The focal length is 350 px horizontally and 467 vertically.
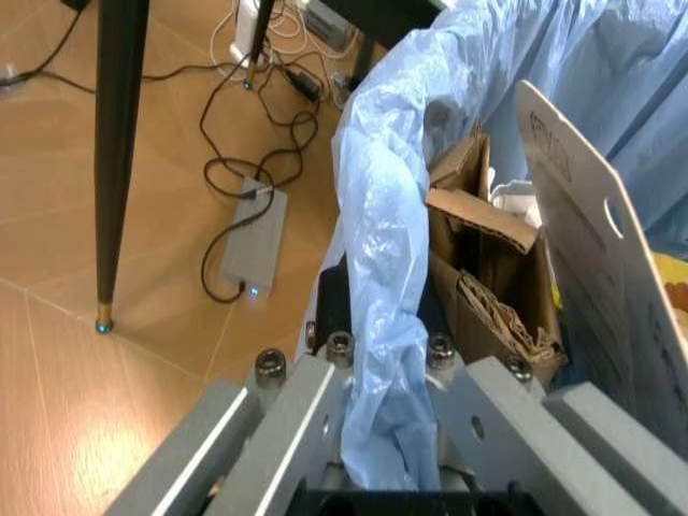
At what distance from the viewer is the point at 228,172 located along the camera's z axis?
1045 millimetres

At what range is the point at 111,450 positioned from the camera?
0.674m

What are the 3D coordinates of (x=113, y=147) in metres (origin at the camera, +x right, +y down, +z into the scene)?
(-0.302, -0.109, 0.457)

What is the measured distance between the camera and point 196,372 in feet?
2.598

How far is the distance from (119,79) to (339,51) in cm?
125.0

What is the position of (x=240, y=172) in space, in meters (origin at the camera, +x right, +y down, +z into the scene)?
(-0.311, -0.197, 1.064)

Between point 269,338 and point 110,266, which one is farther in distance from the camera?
point 269,338

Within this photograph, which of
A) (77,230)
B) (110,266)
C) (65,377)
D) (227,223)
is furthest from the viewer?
(227,223)

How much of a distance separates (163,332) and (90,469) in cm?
23.3

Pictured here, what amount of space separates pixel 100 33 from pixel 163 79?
809mm

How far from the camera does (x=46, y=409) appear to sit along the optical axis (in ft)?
2.171

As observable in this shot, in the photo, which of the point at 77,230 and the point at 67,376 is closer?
the point at 67,376

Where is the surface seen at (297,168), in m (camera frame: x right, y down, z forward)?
(-0.150, -0.226, 1.166)

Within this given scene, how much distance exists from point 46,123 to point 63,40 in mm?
248

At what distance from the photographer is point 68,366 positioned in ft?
2.301

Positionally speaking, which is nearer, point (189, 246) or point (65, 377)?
point (65, 377)

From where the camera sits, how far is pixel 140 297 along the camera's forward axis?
0.807 m

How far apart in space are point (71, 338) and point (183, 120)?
0.556 metres

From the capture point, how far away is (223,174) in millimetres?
1036

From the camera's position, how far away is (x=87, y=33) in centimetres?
104.5

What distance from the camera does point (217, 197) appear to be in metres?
0.997

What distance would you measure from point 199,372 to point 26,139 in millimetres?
610

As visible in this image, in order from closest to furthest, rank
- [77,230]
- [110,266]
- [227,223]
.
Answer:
[110,266]
[77,230]
[227,223]
